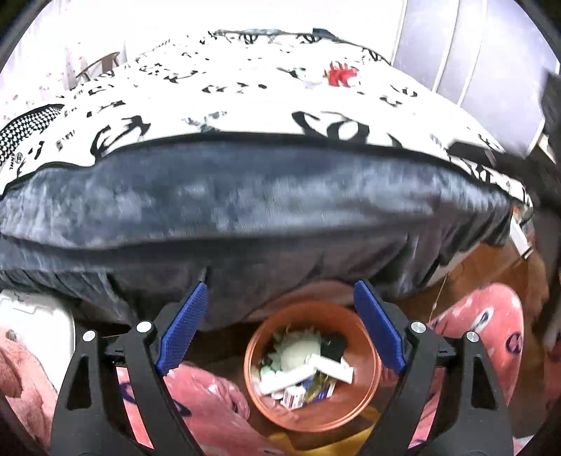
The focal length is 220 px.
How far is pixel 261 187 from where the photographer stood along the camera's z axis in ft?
0.543

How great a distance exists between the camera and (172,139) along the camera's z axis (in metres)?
0.166

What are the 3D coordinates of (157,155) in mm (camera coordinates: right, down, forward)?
(-110, -64, 159)

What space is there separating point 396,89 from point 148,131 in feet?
1.626

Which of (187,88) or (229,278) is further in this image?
(187,88)

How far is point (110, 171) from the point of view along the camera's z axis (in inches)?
5.94

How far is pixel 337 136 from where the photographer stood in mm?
199

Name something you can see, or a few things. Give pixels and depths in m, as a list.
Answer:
- dark grey blanket (245,210): 0.163 m

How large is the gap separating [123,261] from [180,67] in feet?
1.921

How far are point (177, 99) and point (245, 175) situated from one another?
211 millimetres

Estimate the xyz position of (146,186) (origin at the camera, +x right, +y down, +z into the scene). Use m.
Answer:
(-0.112, -0.034, 0.150)

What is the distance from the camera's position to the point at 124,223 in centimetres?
14.5

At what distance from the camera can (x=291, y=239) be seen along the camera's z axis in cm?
18.4

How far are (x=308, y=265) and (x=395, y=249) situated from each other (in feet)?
0.361

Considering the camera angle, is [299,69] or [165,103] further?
[299,69]

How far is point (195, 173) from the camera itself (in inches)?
6.21

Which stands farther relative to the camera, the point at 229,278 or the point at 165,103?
the point at 165,103

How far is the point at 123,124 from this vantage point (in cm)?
20.1
